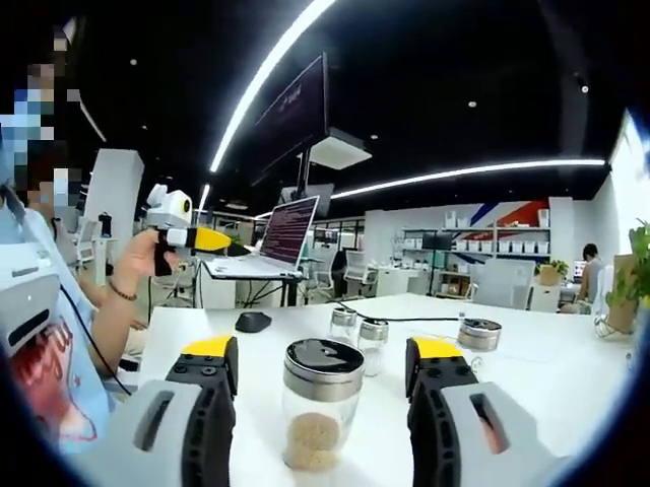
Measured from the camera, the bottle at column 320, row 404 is 10 cm away.
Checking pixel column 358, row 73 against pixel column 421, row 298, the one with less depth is pixel column 421, row 298.
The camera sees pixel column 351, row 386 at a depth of 11 cm.
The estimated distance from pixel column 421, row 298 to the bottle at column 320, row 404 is 104 cm.
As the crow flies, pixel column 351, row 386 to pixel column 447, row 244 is 389 cm.
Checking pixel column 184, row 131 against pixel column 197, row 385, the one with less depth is pixel column 197, row 385.
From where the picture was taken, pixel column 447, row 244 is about 333 cm away.
